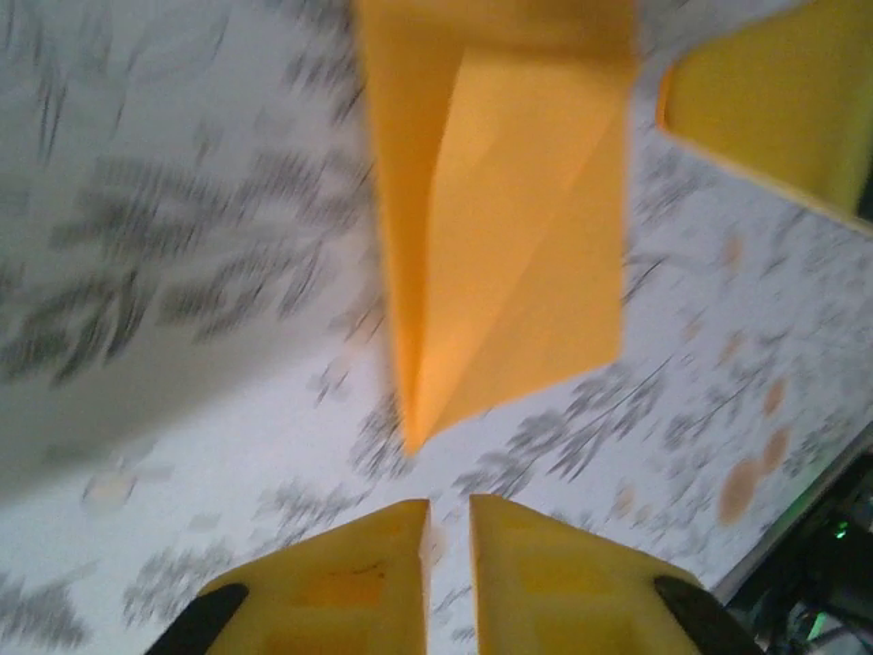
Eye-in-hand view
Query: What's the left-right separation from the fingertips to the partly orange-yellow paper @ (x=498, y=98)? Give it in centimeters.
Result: Estimate: 1.3 centimeters to the right.
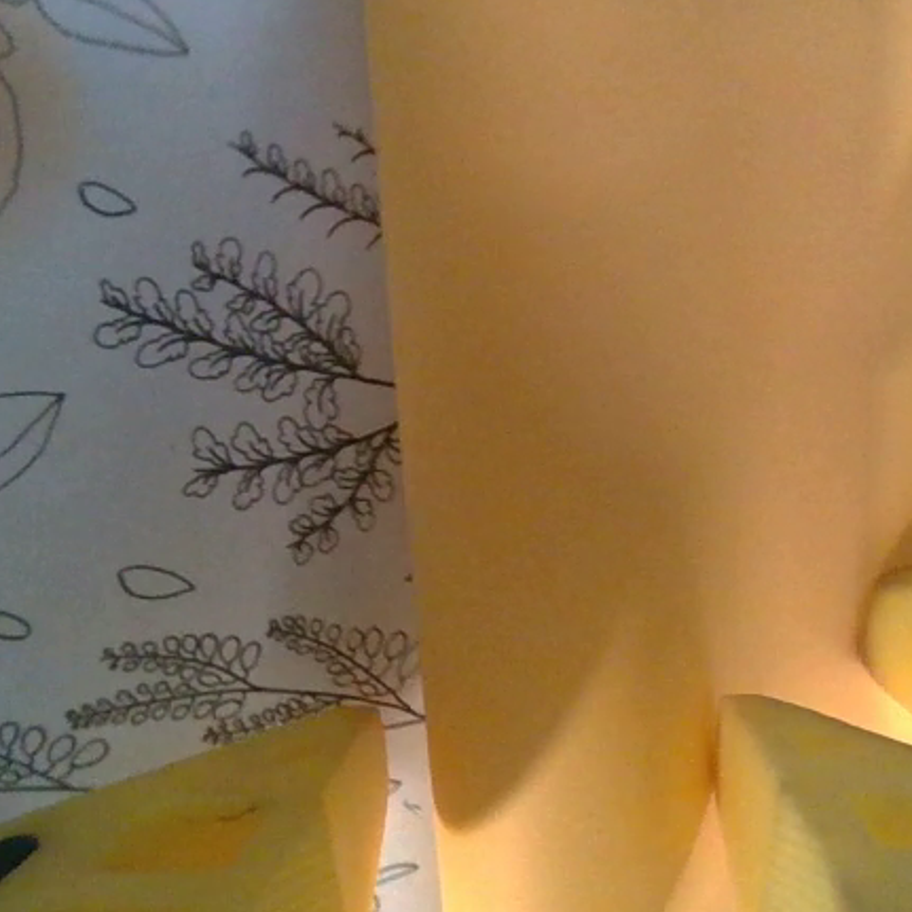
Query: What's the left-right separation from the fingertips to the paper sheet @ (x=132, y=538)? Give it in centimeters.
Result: Estimate: 4.2 centimeters to the left.
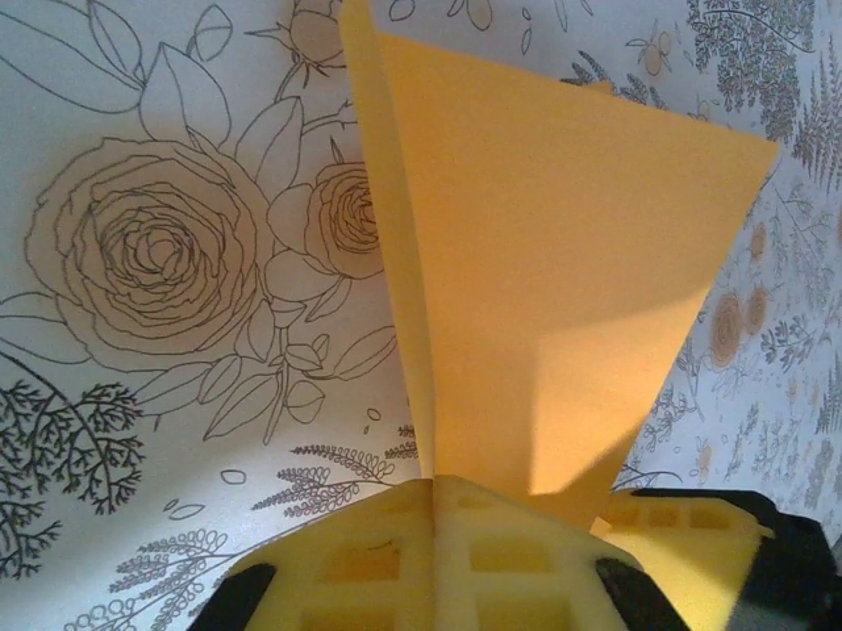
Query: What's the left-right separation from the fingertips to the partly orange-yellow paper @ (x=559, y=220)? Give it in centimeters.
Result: Estimate: 2.9 centimeters to the right.
